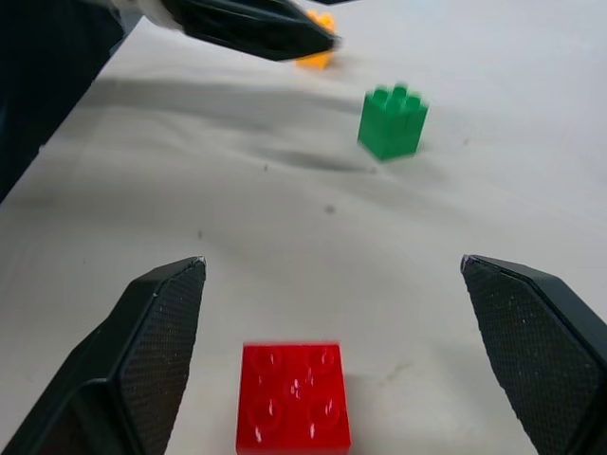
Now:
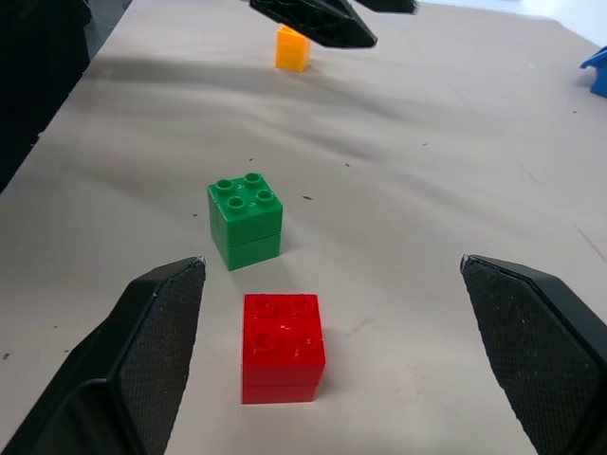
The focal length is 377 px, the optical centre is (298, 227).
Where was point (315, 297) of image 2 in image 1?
[336, 347]
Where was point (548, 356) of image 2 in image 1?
on the gripper
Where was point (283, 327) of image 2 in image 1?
[293, 392]
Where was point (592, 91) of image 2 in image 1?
out of view
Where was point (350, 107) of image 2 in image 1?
hidden
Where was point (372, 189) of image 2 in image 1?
[405, 197]
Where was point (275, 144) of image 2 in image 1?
[293, 149]
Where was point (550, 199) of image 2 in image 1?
out of view
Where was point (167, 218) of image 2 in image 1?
[168, 239]
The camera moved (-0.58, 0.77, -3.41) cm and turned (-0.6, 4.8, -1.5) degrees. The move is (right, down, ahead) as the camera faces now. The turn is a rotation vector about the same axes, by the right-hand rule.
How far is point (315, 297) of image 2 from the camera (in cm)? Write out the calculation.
Same point in image 1: (336, 347)
Lens distortion: small
Without the rotation = (336, 347) rotated by (0.6, -4.8, 1.5) degrees = (301, 343)
Disparity in y = 343 − 297 = 46 px
Pixels from centre = 343 − 227 = 116 px
Depth = (focal length × move down − pixels from centre × move ahead) / disparity = (377 × 0.77 − 116 × (-3.41)) / 46 = (290.29 − (-395.56)) / 46 = 685.85 / 46 = 14.9 cm
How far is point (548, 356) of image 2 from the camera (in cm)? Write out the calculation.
Same point in image 1: it moves with the camera, so can't triangulate
Estimated depth ≈ 6.8 cm
